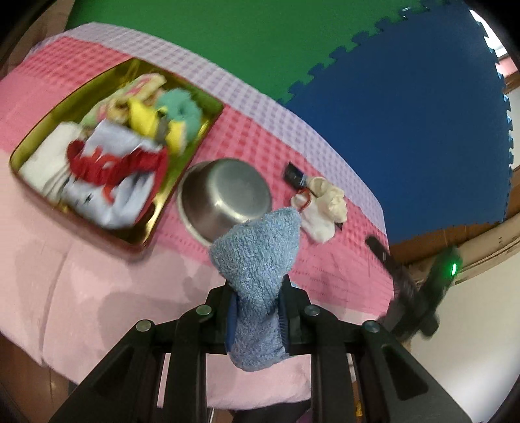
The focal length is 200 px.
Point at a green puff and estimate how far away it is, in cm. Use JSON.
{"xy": [177, 100], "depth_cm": 19.4}
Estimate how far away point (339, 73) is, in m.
0.34
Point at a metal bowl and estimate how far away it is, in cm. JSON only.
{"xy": [223, 193], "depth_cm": 19.5}
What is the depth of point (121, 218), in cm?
11.6
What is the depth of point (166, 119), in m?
0.16
